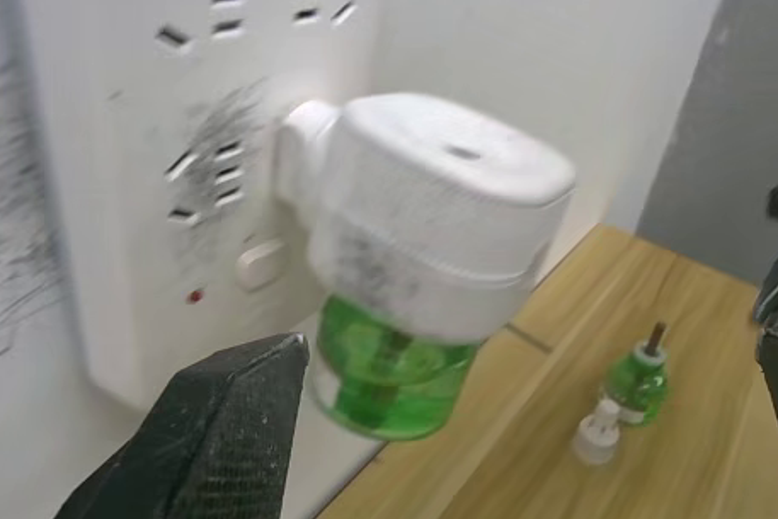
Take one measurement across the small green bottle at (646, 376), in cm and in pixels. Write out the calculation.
True span ~ 3.8 cm
Endpoints: (626, 355), (664, 396)
Span in pixels = sqrt((664 - 626)**2 + (396 - 355)**2) = 56 px
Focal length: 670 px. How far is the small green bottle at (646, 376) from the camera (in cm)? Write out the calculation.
Distance = focal length * true span / span in pixels = 670 * 3.8 / 56 = 45.5 cm
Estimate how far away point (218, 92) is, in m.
0.136
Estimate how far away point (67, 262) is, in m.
0.142
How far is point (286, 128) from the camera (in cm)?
15.4
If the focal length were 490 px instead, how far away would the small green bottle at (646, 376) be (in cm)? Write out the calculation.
Distance = focal length * true span / span in pixels = 490 * 3.8 / 56 = 33.2 cm
